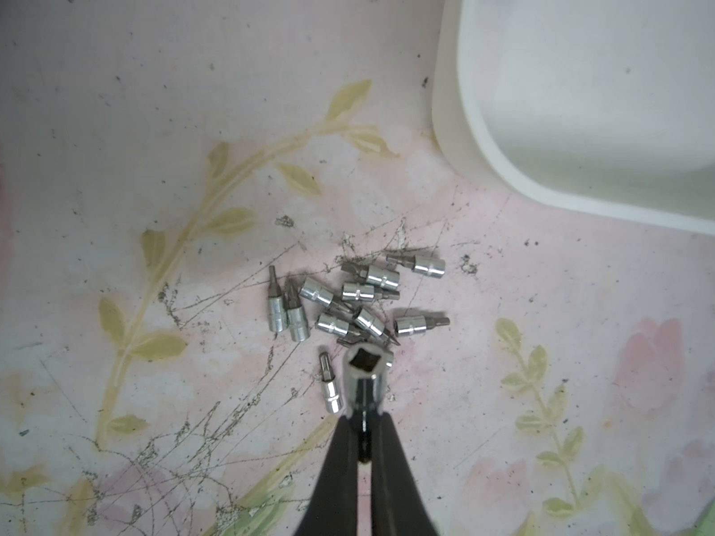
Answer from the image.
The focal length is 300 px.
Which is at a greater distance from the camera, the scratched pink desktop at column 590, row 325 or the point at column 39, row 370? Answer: the scratched pink desktop at column 590, row 325
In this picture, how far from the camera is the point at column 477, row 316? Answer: ~7.4 in
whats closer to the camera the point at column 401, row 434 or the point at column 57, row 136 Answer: the point at column 57, row 136
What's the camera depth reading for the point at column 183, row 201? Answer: ~6.3 in
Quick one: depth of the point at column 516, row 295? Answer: ~7.4 in
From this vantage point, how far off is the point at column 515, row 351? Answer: ~7.7 in
